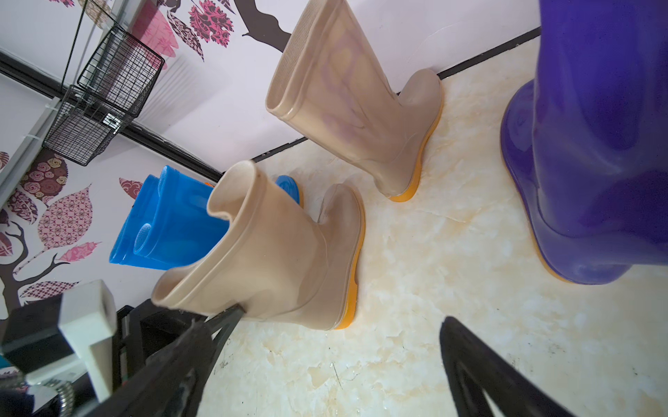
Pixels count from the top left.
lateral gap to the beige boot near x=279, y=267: left 5.0 centimetres
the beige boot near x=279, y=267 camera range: 24.4 centimetres
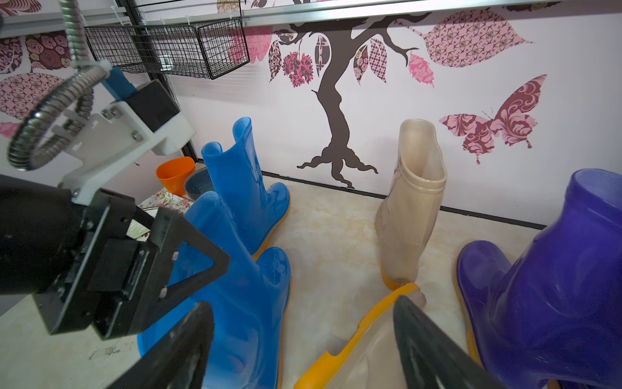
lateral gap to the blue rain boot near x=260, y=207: left 9.6 centimetres
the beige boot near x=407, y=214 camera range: 30.2 centimetres
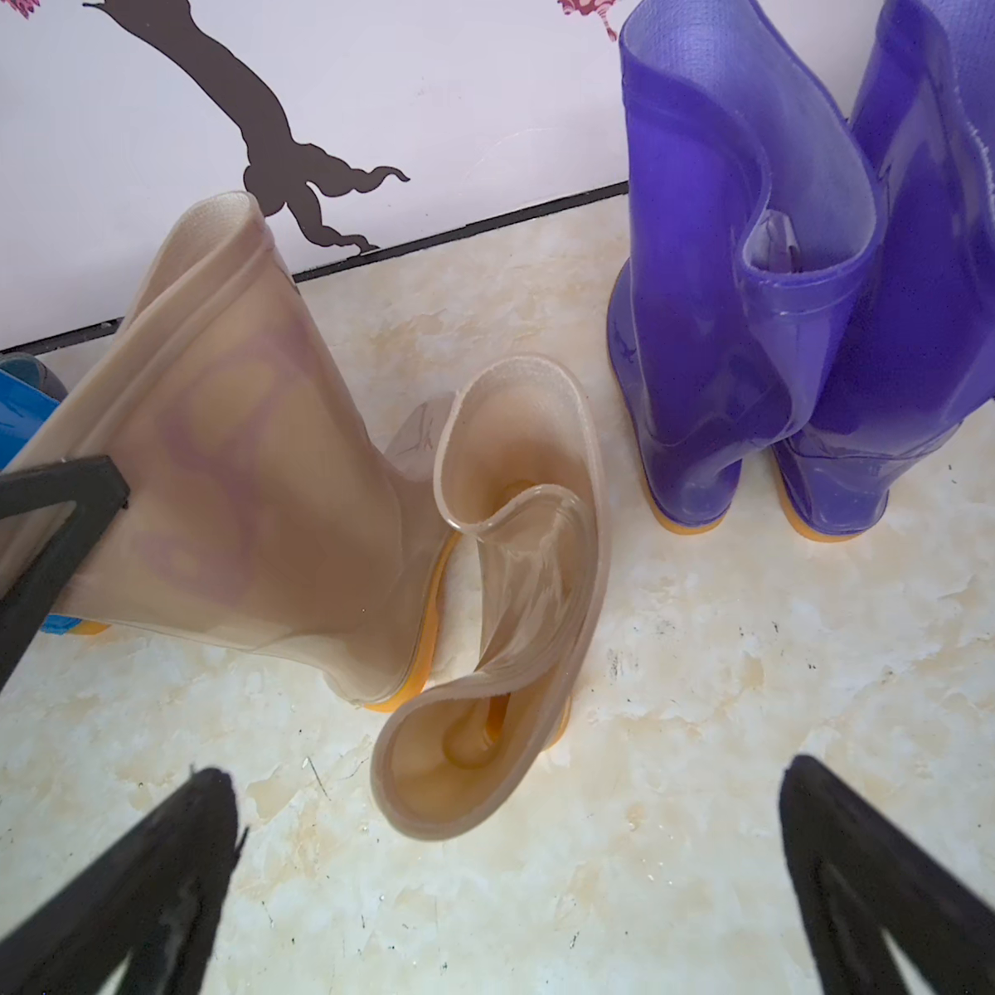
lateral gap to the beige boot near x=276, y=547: left 11.0 centimetres
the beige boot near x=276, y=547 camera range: 26.2 centimetres
